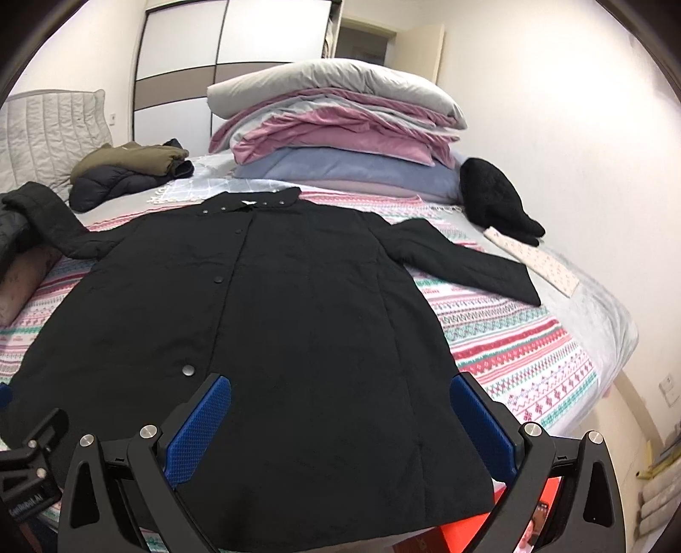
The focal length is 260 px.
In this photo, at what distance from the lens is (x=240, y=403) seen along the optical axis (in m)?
0.209

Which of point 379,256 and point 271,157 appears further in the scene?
point 271,157

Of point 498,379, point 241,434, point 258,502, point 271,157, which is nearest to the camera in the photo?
point 258,502

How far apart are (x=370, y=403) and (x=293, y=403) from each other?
0.075 m

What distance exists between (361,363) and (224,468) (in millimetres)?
180

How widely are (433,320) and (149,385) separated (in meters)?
0.359

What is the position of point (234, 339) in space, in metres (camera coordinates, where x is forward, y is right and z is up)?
(0.271, -0.119, -0.048)

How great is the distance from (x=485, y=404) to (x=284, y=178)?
0.813 metres

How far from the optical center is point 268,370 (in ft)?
0.815

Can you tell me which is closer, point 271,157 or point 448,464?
point 448,464

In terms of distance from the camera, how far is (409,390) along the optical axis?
0.263 metres

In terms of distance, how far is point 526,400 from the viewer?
10.96 inches

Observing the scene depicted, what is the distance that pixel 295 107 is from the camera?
2.095ft

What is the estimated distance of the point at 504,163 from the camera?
974mm

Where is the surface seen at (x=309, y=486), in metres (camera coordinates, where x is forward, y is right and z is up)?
(0.166, -0.026, -0.150)

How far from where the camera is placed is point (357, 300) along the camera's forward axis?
0.361 meters

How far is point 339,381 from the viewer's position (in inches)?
10.12
